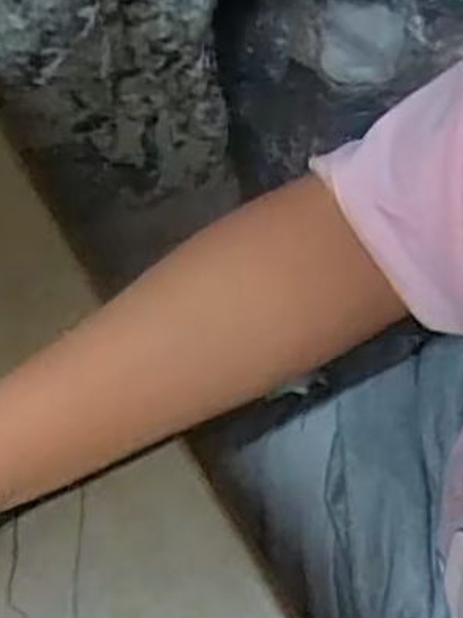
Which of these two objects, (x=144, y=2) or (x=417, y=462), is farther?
(x=144, y=2)

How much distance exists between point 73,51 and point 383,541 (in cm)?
42.2

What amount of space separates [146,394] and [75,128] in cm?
45.9

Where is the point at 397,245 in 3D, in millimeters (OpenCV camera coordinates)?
(61, -23, 332)

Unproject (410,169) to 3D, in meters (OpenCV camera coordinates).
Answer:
(0.064, -0.049, 0.326)

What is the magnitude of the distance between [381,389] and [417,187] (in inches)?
9.80

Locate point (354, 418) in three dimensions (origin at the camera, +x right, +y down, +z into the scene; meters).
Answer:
(0.075, 0.067, 0.540)

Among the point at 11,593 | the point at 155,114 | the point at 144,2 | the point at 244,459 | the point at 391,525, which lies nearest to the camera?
the point at 11,593

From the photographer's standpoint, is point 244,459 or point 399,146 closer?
point 399,146

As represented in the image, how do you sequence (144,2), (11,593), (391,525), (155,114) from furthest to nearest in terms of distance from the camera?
(155,114)
(144,2)
(391,525)
(11,593)

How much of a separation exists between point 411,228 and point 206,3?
0.46 m

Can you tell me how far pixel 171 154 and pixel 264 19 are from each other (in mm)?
145

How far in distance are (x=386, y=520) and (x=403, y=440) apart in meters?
0.05

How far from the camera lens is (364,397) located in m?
0.55

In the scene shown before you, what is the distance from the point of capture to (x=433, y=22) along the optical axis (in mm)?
806

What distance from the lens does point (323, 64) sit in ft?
2.68

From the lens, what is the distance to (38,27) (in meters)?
0.65

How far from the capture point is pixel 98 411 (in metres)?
0.34

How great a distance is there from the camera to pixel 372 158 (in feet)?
1.12

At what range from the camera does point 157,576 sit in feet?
1.21

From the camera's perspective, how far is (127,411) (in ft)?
1.13

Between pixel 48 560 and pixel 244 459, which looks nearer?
pixel 48 560

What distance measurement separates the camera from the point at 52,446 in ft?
1.09
